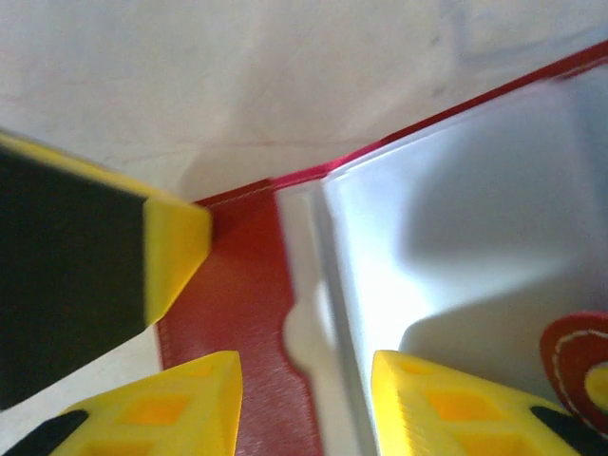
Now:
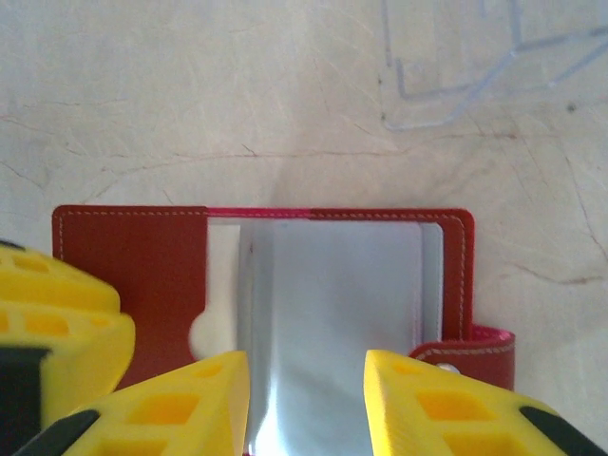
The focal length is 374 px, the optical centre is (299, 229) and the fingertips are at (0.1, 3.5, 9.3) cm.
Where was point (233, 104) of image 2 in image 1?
[245, 78]
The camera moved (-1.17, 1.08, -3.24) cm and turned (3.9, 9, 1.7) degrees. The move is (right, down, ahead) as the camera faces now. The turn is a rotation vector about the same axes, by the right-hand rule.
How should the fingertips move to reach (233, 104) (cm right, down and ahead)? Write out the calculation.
Same point in image 1: (245, 78)
Lens distortion: small
Corrected for the turn = (245, 78) rotated by (-3.9, -9, -1.7) degrees = (181, 105)
Disparity in x = 181 - 233 = -52 px
Pixels from centre = 181 - 299 = -118 px
Depth = (focal length · move right - pixels from centre · move ahead) / disparity = (374 · (-1.17) - (-118) · (-3.24)) / (-52) = (-437.58 - 382.32) / (-52) = -819.9 / (-52) = 15.8 cm
Right of the camera = (x - centre x) · depth / focal length = (233 - 299) · 15.8 / 374 = -2.8 cm
Down from the camera = (y - centre y) · depth / focal length = (104 - 229) · 15.8 / 374 = -5.3 cm
From the fingertips = (right, down, depth) - fingertips = (-2.8, -5.3, 15.8) - (0.1, 3.5, 9.3) = (-2.9, -8.8, 6.5) cm
Between the fingers? no
